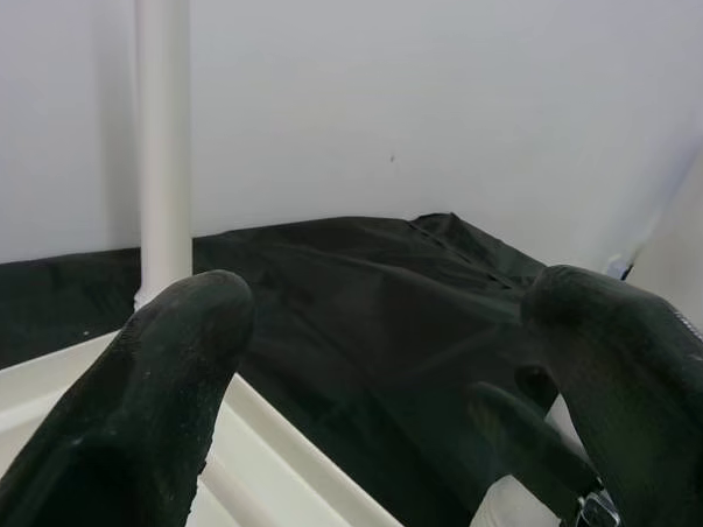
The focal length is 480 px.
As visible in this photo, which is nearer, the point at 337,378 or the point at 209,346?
the point at 209,346

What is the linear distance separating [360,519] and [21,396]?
0.234 m

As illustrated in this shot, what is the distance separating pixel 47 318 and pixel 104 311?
43mm

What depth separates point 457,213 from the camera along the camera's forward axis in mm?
853

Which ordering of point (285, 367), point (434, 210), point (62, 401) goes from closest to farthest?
point (62, 401) → point (285, 367) → point (434, 210)

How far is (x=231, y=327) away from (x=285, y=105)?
0.525 metres

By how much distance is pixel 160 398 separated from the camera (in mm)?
62

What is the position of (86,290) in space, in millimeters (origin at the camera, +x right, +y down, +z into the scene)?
(-244, 25, 430)

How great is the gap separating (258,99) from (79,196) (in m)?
0.218

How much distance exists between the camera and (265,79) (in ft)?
1.755

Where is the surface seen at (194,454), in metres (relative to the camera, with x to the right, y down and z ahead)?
(-0.023, 0.028, 0.069)

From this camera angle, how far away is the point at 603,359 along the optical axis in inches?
2.94

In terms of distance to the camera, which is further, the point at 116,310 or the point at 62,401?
the point at 116,310

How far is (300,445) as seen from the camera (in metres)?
0.312

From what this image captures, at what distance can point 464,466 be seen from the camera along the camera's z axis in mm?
345

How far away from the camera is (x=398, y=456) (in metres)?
0.336

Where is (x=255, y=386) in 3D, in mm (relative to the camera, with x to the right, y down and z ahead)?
(-76, 97, 370)

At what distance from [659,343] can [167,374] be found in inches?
2.76

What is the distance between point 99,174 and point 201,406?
467mm

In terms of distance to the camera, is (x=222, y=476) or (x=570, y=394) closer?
(x=570, y=394)

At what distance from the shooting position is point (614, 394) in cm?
7.2

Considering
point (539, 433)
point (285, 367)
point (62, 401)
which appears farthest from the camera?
point (285, 367)

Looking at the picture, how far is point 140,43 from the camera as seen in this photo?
0.243 m
